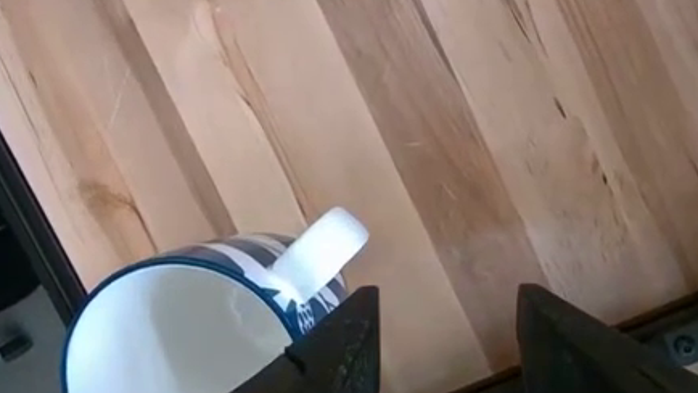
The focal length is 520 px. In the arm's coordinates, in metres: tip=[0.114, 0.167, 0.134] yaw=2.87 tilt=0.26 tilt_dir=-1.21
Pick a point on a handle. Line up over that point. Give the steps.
Handle: at (320, 252)
Spot straight below the gripper: (473, 212)
Error right in the picture ≈ -0.046 m
Error up in the picture ≈ -0.001 m
Picture right, in the arm's axes = (cos(yaw), sin(yaw)) = (cos(2.87), sin(2.87)) = (-0.963, 0.268)
Picture up, in the arm's axes = (-sin(yaw), cos(yaw)) = (-0.268, -0.963)
Move = error right × picture right + error up × picture up = -0.046 × (-0.963, 0.268) + (-0.001) × (-0.268, -0.963) = (0.045, -0.011) m
Goal = tip + move = (0.114, 0.167) + (0.045, -0.011) = (0.159, 0.156) m
Length of the move = √(0.045² + (-0.011)²) = 0.046 m
Lined up to begin with (within 0.02 m)? 0.046 ≥ 0.02, so no
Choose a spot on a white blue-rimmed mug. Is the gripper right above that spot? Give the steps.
White blue-rimmed mug: at (198, 313)
Spot straight below the gripper: (473, 212)
Error right in the picture ≈ -0.122 m
Error up in the picture ≈ -0.043 m
Picture right, in the arm's axes = (cos(yaw), sin(yaw)) = (cos(2.87), sin(2.87)) = (-0.963, 0.268)
Picture up, in the arm's axes = (-sin(yaw), cos(yaw)) = (-0.268, -0.963)
Move = error right × picture right + error up × picture up = -0.122 × (-0.963, 0.268) + (-0.043) × (-0.268, -0.963) = (0.129, 0.009) m
Goal = tip + move = (0.114, 0.167) + (0.129, 0.009) = (0.243, 0.176) m
Length of the move = √(0.129² + 0.009²) = 0.129 m
Lined up (within 0.02 m)? 0.129 ≥ 0.02, so no
